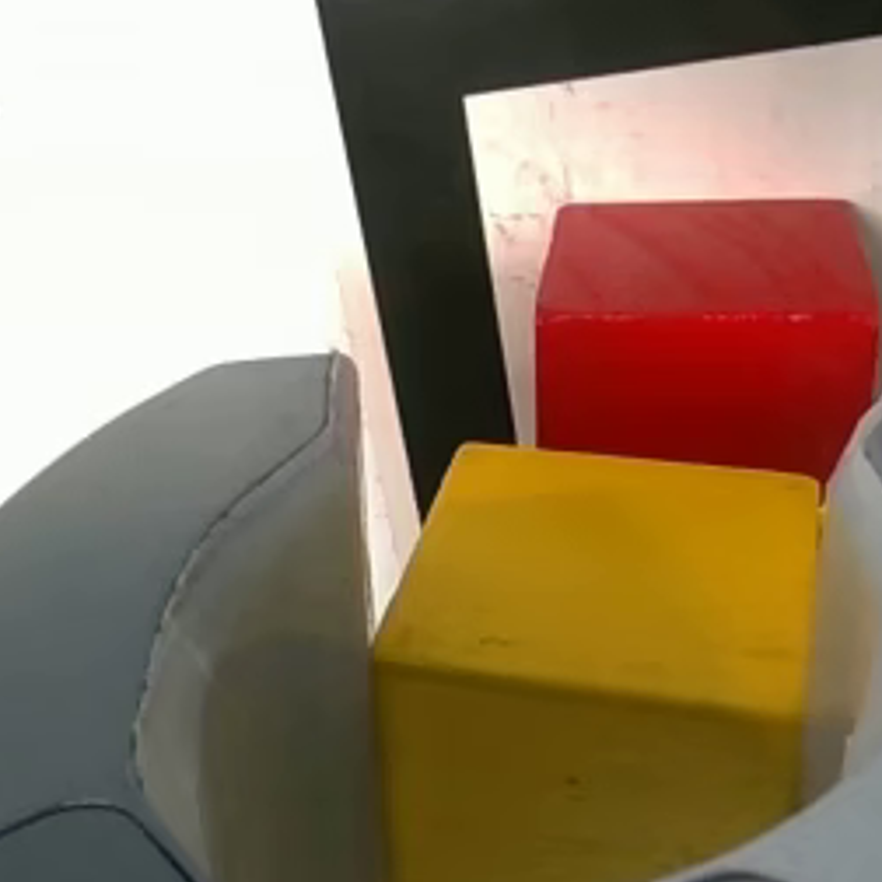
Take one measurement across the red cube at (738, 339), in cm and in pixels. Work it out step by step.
Physical size ≈ 4.0 cm
Opposite edges: (533, 339), (880, 339)
Size in the image = 880 − 533 = 347 px
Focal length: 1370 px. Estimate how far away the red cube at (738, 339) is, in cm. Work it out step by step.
Distance from the camera = focal length × physical size ÷ size in the image = 1370 × 4.0 ÷ 347 = 15.8 cm
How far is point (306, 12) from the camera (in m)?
0.19
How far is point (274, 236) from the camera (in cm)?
20.8
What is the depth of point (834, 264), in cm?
17.0
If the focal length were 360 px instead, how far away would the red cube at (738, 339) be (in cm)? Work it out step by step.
Distance from the camera = focal length × physical size ÷ size in the image = 360 × 4.0 ÷ 347 = 4.1 cm
